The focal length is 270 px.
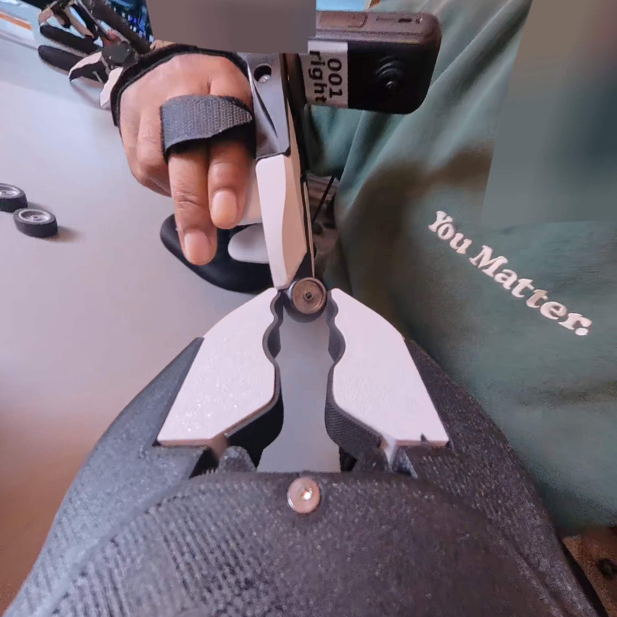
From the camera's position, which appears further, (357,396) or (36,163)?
(36,163)

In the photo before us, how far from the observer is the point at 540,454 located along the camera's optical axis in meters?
0.182

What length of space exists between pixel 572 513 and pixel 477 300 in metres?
0.156

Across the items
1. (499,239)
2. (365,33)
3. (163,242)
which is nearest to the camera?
(365,33)

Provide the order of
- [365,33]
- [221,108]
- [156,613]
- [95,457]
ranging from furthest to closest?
[365,33], [221,108], [95,457], [156,613]

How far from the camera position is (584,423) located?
165mm

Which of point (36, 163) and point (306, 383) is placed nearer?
point (306, 383)

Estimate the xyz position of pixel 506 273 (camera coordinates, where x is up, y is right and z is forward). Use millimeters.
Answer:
(25, 140, 191)

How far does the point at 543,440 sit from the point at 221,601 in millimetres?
225

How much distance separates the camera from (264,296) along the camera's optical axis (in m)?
0.118

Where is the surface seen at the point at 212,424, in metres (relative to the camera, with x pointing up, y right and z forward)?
(-0.029, -0.024, 0.066)

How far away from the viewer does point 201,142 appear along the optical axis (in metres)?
0.119

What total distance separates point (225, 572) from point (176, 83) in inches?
7.24

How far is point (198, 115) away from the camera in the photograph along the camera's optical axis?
113 millimetres

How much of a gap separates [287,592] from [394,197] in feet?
0.920

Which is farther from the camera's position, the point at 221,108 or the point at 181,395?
the point at 221,108

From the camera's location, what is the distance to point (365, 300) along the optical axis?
10.63 inches

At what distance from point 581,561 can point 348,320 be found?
1701mm

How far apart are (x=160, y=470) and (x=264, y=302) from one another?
7.0 centimetres

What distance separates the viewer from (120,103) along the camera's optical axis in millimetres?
150

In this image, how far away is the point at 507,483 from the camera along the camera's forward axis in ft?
0.183

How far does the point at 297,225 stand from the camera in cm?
12.2

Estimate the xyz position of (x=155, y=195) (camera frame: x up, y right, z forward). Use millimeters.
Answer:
(135, -183, 322)
